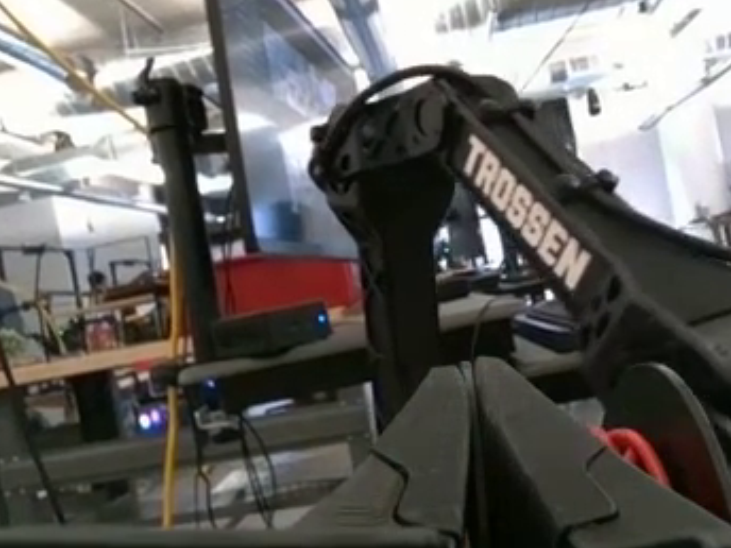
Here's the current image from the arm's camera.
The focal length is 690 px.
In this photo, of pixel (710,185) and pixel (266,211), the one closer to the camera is pixel (266,211).
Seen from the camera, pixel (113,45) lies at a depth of 465.8 centimeters.
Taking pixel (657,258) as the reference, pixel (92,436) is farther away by 252.2 centimeters.
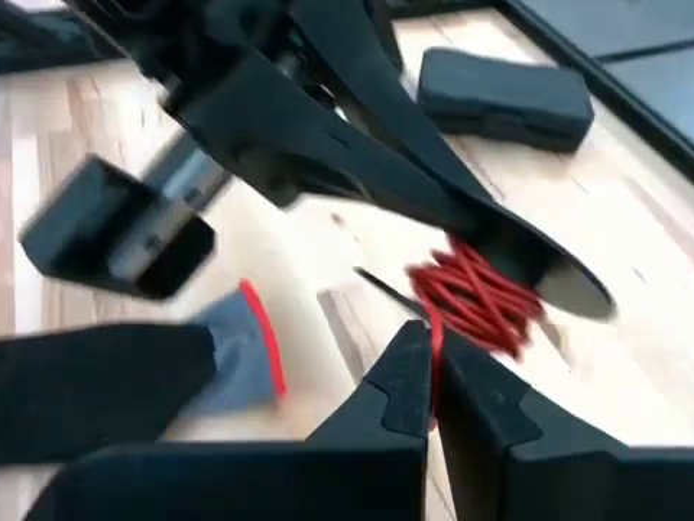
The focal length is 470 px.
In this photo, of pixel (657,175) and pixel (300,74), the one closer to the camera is pixel (300,74).
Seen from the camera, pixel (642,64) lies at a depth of 197.1 centimeters.
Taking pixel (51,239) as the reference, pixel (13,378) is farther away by 13.5 centimeters.
